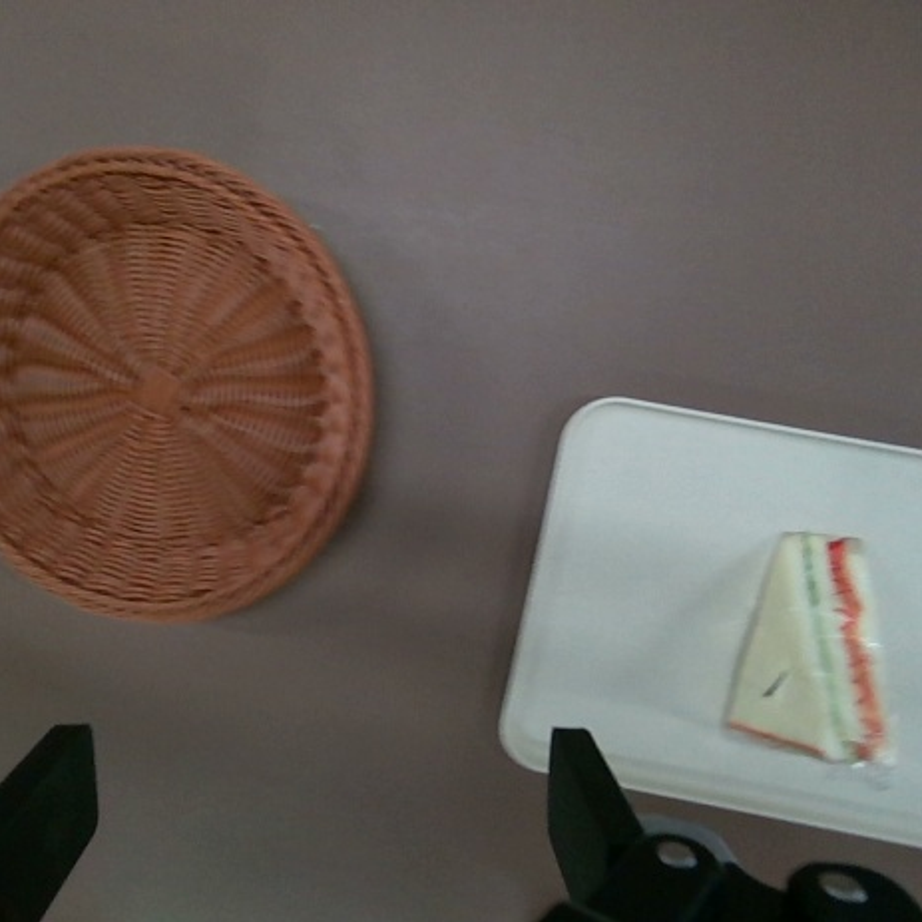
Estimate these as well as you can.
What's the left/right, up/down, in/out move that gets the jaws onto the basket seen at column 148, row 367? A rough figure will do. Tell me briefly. Roughly 14 centimeters left, 7 centimeters up and 37 centimeters forward.
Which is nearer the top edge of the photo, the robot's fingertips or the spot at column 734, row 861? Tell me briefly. The robot's fingertips are nearer the top of the photo than the spot at column 734, row 861.
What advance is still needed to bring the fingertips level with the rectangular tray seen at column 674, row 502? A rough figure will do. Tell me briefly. That'd be 35 centimeters.
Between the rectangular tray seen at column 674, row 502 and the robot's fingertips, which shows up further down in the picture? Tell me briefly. The robot's fingertips are further down in the picture.
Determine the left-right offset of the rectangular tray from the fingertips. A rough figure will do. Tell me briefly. For the rectangular tray: 20 centimeters right.
